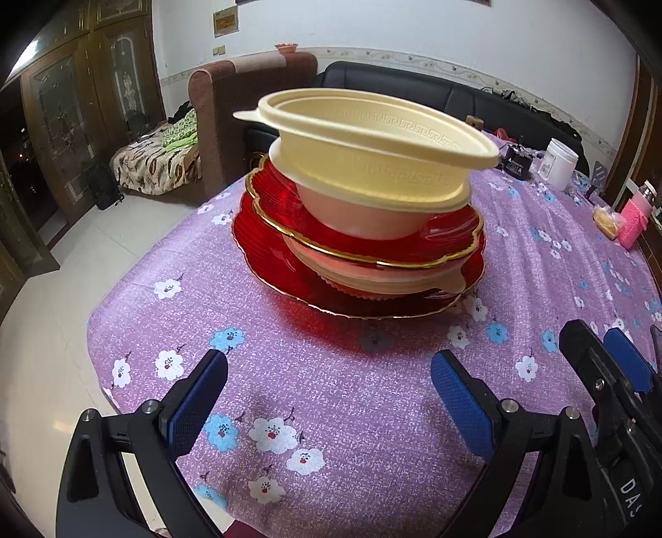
(1) At which pixel can you see the worktop, and how far away, in mm? Answer "absent" if you can't see it.
Solution: (352, 397), 144 mm
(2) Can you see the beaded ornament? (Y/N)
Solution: N
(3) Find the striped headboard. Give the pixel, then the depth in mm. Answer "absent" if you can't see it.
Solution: absent
